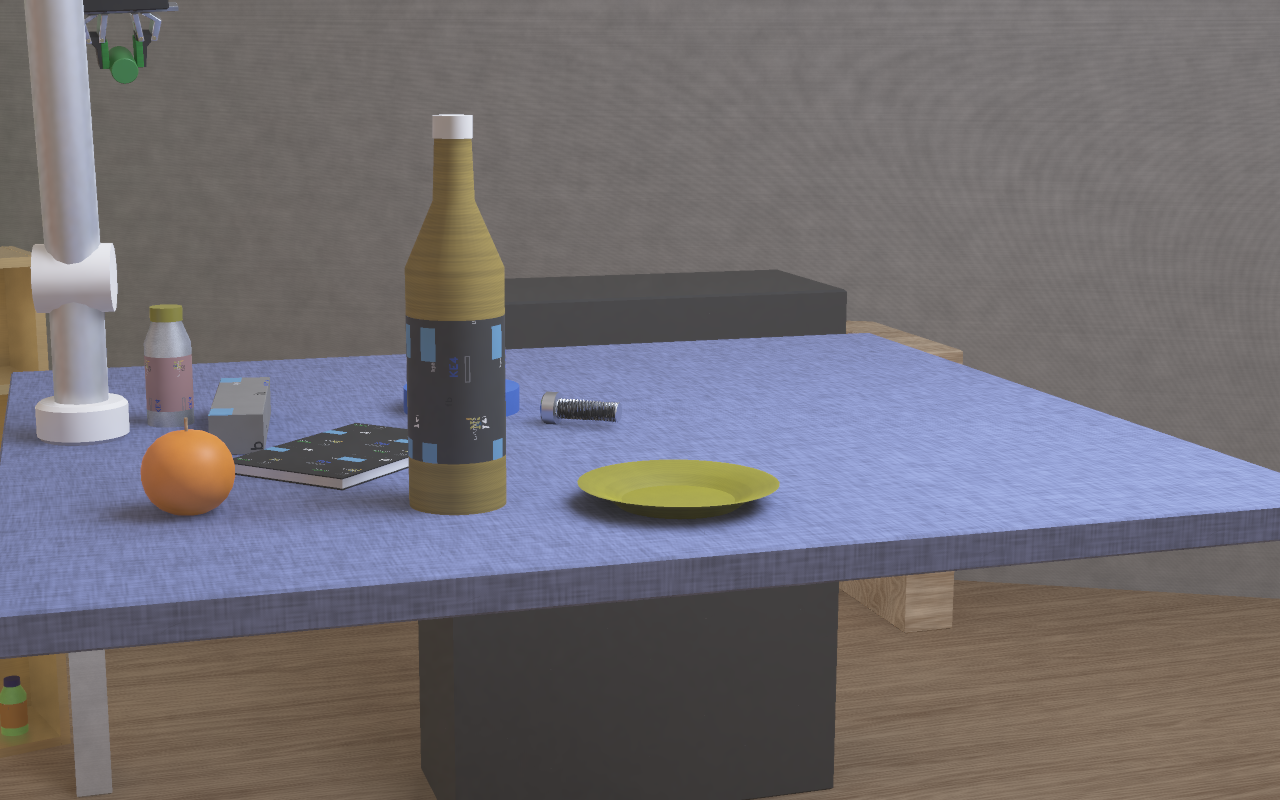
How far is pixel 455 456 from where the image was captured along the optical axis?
1.342 metres

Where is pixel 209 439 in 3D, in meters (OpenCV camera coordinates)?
(-0.325, 0.030, 1.334)

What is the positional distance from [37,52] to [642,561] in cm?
70.9

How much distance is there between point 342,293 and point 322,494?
10.685 ft

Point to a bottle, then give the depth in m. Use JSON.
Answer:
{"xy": [168, 369], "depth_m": 1.654}

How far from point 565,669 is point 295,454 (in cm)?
151.6

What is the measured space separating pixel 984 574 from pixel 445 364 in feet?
10.810

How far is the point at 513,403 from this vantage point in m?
1.733

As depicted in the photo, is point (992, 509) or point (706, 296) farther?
point (706, 296)

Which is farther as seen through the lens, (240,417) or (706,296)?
(706,296)

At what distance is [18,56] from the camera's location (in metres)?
4.653

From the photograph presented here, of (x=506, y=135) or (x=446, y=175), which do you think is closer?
(x=446, y=175)

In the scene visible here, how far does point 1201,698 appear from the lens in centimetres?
362.8

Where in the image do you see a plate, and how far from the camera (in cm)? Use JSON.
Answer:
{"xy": [678, 487], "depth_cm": 142.5}

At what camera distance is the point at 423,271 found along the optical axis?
1.321 meters

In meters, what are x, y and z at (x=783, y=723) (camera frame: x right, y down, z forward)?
(0.252, 0.569, 3.108)

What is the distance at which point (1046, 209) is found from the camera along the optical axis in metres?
4.237

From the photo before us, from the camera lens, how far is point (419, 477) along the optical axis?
135.6 cm

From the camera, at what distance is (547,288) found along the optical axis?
2985 millimetres
